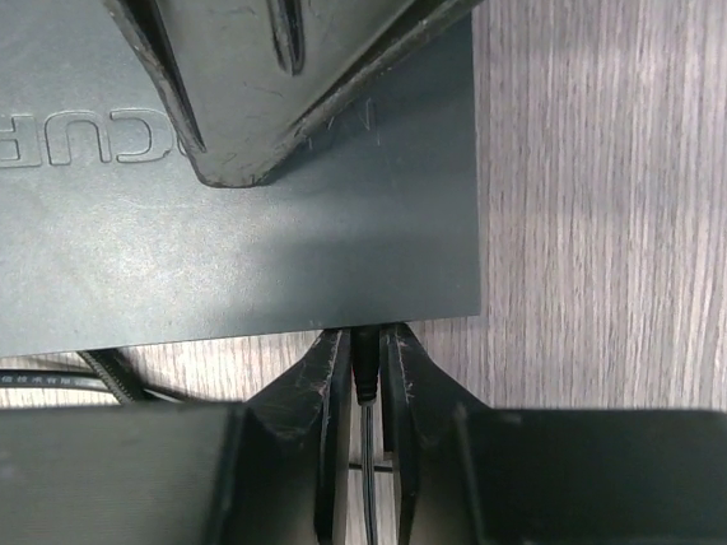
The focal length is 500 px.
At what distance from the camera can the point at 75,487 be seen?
3.2 centimetres

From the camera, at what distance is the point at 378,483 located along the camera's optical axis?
161 millimetres

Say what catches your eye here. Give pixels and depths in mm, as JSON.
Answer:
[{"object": "small black plug", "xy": [367, 358], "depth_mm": 134}, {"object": "switch port", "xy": [366, 317], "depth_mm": 124}, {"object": "worktop", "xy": [607, 161], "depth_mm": 148}]

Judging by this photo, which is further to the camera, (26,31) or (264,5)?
(26,31)

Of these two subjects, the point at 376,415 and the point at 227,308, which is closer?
the point at 227,308

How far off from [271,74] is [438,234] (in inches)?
2.22

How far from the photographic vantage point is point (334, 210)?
11.9 centimetres

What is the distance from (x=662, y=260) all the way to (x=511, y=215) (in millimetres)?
52

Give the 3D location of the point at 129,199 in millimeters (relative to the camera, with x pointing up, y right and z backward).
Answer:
(16, -53, -113)

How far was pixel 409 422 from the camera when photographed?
7.7cm

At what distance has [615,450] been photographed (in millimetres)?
33

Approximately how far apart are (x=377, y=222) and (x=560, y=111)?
0.229 ft

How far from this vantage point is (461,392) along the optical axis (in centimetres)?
9.0

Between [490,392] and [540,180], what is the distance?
0.223 ft

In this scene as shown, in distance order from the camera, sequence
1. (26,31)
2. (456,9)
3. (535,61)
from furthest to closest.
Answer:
(535,61)
(26,31)
(456,9)

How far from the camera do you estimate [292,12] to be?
7.5 centimetres

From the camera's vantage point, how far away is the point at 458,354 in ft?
0.509

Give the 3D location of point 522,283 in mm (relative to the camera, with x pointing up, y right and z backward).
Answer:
(-3, 49, -152)
